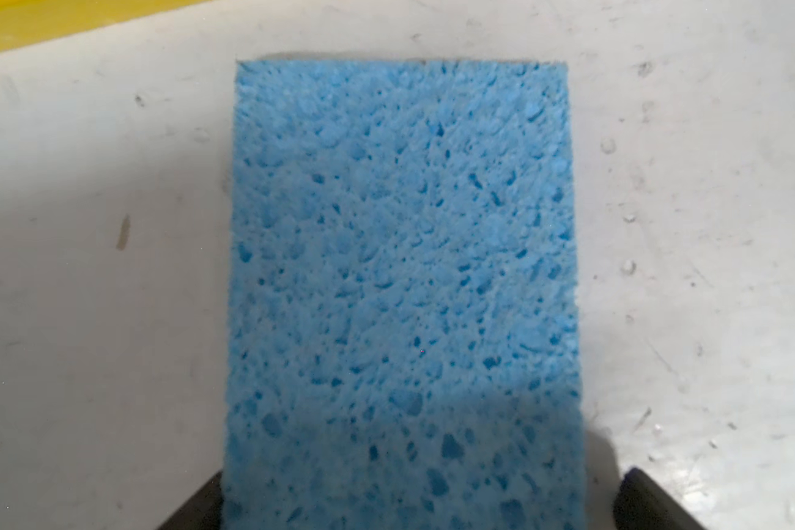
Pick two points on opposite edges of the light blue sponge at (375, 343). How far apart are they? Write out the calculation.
True span ≈ 7.7 cm
Opposite edges: (229, 343), (578, 343)
Span in pixels = 578 − 229 = 349 px
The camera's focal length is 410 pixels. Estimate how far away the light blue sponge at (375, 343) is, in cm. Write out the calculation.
Distance from the camera = focal length × true span ÷ span in pixels = 410 × 7.7 ÷ 349 = 9.0 cm
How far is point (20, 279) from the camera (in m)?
0.102
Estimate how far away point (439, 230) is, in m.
0.094
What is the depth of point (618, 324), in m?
0.100
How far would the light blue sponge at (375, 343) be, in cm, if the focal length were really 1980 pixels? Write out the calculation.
Distance from the camera = focal length × true span ÷ span in pixels = 1980 × 7.7 ÷ 349 = 43.7 cm
